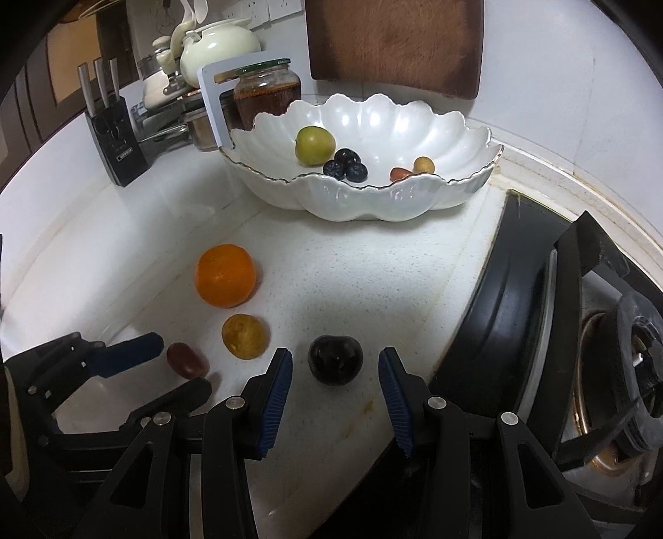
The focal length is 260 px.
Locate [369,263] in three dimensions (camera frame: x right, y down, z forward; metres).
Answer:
(0.025, -0.016, 0.189)

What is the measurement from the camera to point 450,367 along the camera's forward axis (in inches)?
5.17

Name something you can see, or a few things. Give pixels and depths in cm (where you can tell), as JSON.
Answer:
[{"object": "knife block", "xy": [116, 140]}, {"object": "green fruit", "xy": [315, 144], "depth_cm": 24.7}, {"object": "black gas stove", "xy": [559, 332]}, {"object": "wooden cutting board", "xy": [393, 45]}, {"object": "white scalloped bowl", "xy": [373, 202], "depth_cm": 15.8}, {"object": "cream teapot", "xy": [219, 45]}]

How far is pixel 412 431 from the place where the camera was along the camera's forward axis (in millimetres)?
67

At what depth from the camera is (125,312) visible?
0.584ft

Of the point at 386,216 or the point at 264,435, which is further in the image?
the point at 386,216

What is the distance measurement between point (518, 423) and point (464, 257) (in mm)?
152

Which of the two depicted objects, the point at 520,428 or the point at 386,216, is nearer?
the point at 520,428

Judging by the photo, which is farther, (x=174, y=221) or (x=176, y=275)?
(x=174, y=221)

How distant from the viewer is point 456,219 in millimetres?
215

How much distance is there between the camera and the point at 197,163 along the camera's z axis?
1.233 feet

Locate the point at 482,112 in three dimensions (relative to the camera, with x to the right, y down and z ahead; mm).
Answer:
(198, -232, 242)

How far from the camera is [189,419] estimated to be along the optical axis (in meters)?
0.069

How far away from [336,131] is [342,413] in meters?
0.344

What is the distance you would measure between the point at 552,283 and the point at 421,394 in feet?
0.492

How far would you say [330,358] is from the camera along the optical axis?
0.407 ft

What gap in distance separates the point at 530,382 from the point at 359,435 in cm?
10.2

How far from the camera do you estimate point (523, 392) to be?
0.354 feet
